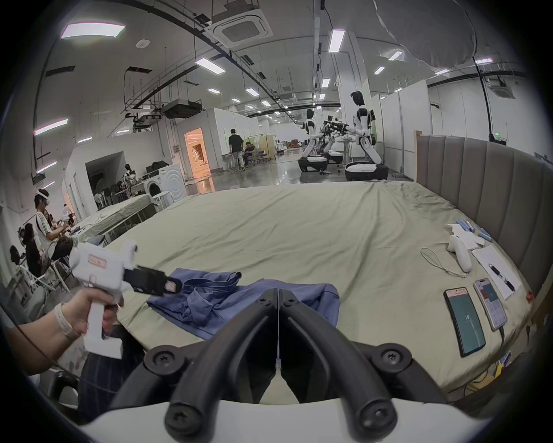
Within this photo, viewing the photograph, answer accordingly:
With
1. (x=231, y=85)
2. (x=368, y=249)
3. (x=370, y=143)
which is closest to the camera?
(x=368, y=249)

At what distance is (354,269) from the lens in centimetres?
35.4

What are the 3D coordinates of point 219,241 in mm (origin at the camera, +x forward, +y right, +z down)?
(556, -200, 70)

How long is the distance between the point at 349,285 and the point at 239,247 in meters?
0.34

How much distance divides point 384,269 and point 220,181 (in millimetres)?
5198

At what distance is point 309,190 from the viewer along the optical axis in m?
0.97

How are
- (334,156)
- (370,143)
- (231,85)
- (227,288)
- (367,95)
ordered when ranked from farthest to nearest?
(231,85), (334,156), (367,95), (370,143), (227,288)

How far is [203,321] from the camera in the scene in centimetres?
25.4

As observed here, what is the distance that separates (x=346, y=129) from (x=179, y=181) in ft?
10.04

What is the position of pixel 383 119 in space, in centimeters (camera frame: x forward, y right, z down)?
(296.5, 263.8, -252.0)

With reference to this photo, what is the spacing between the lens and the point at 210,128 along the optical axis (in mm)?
6453

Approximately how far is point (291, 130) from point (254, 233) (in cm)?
793.4

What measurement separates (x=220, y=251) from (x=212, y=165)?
7.98 m

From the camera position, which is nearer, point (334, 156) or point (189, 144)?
point (334, 156)

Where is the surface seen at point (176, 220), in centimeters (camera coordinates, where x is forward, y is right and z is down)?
(84.9, -58.6, -1.0)

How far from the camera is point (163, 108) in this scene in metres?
4.72

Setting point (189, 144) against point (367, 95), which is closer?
point (367, 95)

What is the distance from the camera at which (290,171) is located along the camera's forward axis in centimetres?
456.1

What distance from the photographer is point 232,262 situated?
0.45 meters

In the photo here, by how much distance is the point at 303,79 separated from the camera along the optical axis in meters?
6.07

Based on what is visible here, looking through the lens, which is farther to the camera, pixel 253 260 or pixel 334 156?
pixel 334 156

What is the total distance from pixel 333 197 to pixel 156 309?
2.771ft

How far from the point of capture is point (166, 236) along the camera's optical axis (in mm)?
662
